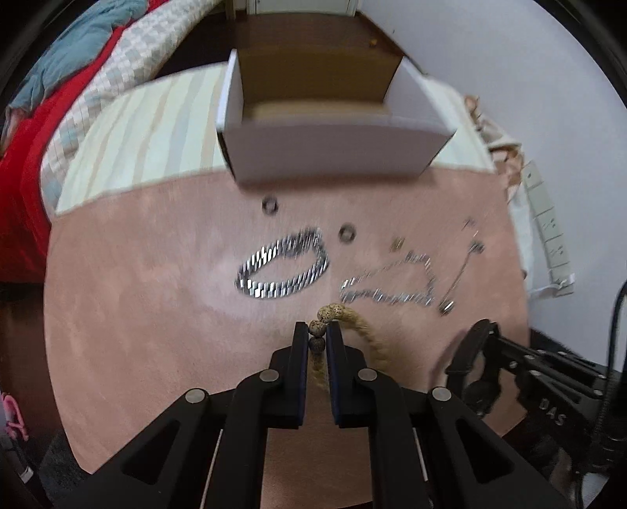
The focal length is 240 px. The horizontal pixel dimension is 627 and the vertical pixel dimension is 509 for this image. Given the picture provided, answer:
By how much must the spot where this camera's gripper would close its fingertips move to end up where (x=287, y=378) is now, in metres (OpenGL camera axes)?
(-0.009, -0.003, 0.057)

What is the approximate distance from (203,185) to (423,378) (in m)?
0.252

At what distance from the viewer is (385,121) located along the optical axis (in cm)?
14.2

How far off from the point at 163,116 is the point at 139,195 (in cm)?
11.7

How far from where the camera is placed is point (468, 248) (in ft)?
0.672

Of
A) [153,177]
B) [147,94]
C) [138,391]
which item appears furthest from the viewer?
[147,94]

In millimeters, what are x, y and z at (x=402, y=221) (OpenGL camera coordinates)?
(77, 39, -202)

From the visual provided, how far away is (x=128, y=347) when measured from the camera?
147mm

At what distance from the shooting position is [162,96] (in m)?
0.214

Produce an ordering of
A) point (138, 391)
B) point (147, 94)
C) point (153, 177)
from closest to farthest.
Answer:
point (138, 391) → point (153, 177) → point (147, 94)

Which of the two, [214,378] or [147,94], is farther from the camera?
[147,94]

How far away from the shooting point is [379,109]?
23.5 centimetres

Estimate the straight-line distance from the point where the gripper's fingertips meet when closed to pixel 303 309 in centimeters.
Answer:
4.4

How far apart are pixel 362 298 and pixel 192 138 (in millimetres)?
227

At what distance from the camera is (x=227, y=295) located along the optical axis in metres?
0.170

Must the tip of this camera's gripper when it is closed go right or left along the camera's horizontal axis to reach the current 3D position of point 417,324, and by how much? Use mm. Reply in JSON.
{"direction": "right", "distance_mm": 83}

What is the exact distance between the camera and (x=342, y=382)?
0.235 feet

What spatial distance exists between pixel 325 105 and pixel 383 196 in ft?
0.419

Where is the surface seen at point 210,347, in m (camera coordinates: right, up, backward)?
(-0.078, -0.061, -0.158)

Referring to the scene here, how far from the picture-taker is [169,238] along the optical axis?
0.174 m

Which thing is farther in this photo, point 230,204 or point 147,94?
point 147,94

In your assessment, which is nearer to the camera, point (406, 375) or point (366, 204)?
point (406, 375)

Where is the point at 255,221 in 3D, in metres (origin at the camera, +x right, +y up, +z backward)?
(-0.049, 0.035, -0.186)

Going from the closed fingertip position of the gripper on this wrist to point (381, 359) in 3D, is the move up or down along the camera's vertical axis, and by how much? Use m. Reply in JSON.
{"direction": "down", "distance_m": 0.037}

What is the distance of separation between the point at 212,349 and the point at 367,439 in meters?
0.141

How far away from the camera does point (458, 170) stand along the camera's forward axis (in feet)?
0.752

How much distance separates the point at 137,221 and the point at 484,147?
17.00 inches
